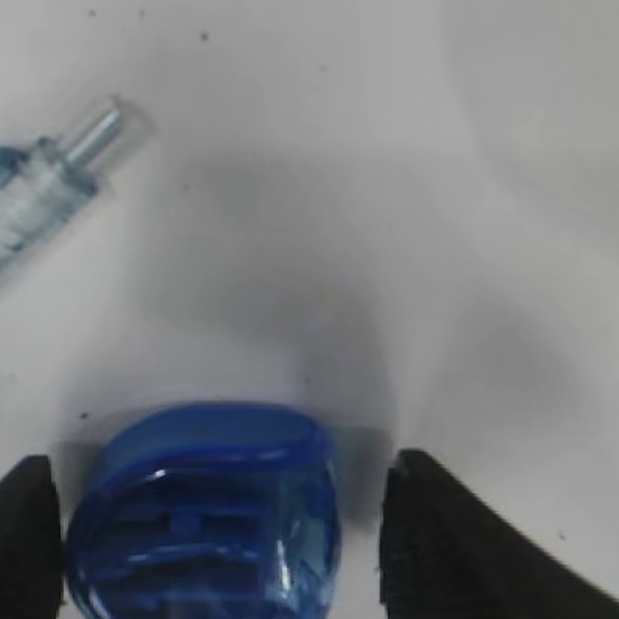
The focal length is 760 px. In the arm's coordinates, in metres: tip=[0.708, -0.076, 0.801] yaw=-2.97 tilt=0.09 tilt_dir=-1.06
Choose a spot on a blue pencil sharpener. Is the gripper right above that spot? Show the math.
Blue pencil sharpener: pixel (205, 545)
Going straight down, the gripper lands at: (215, 474)
Offset right in the picture ≈ -0.001 m
Offset up in the picture ≈ -0.004 m
Picture right, in the arm's axes = (cos(yaw), sin(yaw)) = (cos(-2.97), sin(-2.97)) = (-0.985, -0.171)
Picture up, in the arm's axes = (-sin(yaw), cos(yaw)) = (0.171, -0.985)
Move = offset right × picture right + offset up × picture up = -0.001 × (-0.985, -0.171) + (-0.004) × (0.171, -0.985) = (0.000, 0.004) m
Target = tip + move = (0.708, -0.076) + (0.000, 0.004) = (0.708, -0.072) m
Distance to move = √(0.000² + 0.004²) = 0.004 m
Lined up (within 0.02 m)? 0.004 < 0.02, so yes
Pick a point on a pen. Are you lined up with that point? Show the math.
Pen: pixel (8, 197)
Going straight down, the gripper lands at: (215, 474)
Offset right in the picture ≈ -0.029 m
Offset up in the picture ≈ 0.045 m
Picture right, in the arm's axes = (cos(yaw), sin(yaw)) = (cos(-2.97), sin(-2.97)) = (-0.985, -0.171)
Picture up, in the arm's axes = (-sin(yaw), cos(yaw)) = (0.171, -0.985)
Move = offset right × picture right + offset up × picture up = -0.029 × (-0.985, -0.171) + 0.045 × (0.171, -0.985) = (0.036, -0.039) m
Target = tip + move = (0.708, -0.076) + (0.036, -0.039) = (0.744, -0.115) m
Distance to move = √(0.036² + (-0.039)²) = 0.053 m
Lined up (within 0.02 m)? 0.053 ≥ 0.02, so no
